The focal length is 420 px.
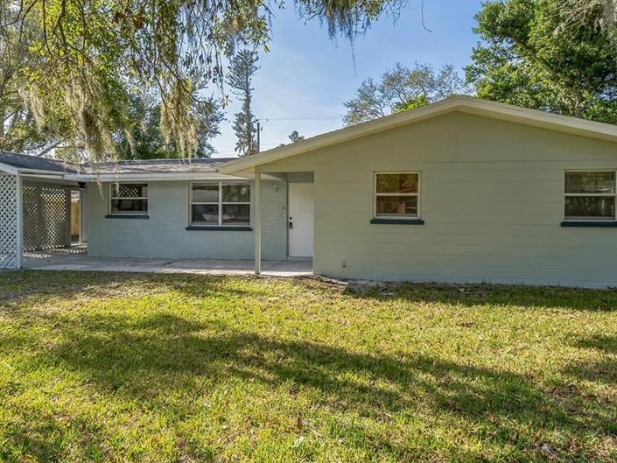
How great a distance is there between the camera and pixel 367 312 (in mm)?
6389

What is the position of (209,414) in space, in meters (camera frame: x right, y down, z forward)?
(-0.76, 1.40, 3.34)

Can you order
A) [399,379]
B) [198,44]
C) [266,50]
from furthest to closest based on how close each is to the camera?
1. [266,50]
2. [198,44]
3. [399,379]

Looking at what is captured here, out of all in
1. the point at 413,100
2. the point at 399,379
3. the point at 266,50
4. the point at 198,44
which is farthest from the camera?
the point at 413,100

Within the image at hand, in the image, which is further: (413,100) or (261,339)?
(413,100)

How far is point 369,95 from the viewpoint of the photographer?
2995 centimetres

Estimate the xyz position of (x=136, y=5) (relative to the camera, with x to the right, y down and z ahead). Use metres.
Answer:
(-2.19, -2.88, 5.20)

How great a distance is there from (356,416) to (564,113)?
19634 mm

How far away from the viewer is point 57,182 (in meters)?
12.9

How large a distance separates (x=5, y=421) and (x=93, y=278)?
20.6 feet

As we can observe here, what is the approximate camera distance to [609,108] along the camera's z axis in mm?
16322

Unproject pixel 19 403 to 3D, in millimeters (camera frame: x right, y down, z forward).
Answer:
(-2346, 1384, 3502)

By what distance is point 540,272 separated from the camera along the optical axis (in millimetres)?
8177

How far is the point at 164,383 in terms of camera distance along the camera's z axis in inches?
152

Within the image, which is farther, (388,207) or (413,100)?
(413,100)

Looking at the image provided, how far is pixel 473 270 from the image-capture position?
27.7 feet

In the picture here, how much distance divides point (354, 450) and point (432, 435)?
593mm

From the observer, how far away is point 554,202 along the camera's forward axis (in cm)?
799

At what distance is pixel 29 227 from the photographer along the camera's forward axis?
13.5 meters

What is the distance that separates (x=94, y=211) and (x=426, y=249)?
9.84m

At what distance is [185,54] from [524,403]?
5.24 m

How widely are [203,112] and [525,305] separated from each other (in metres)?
5.72

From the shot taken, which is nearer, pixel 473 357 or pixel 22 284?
pixel 473 357
